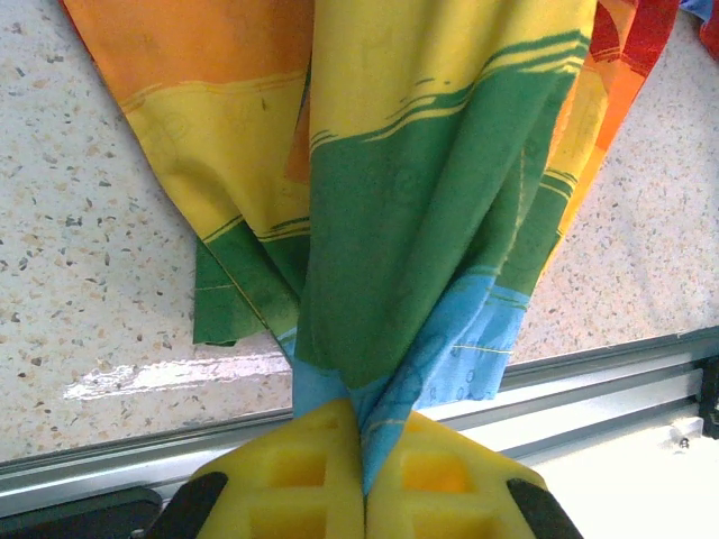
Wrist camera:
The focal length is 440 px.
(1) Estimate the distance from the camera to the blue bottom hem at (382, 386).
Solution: approx. 73 mm
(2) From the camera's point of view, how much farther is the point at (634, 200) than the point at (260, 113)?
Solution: approx. 125 mm
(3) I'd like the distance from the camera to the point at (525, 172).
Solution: approx. 84 mm
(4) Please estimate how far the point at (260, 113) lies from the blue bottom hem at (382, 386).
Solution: approx. 132 mm
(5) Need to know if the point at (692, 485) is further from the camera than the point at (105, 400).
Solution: yes
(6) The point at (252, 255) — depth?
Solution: approx. 177 mm
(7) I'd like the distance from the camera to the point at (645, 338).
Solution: approx. 317 mm
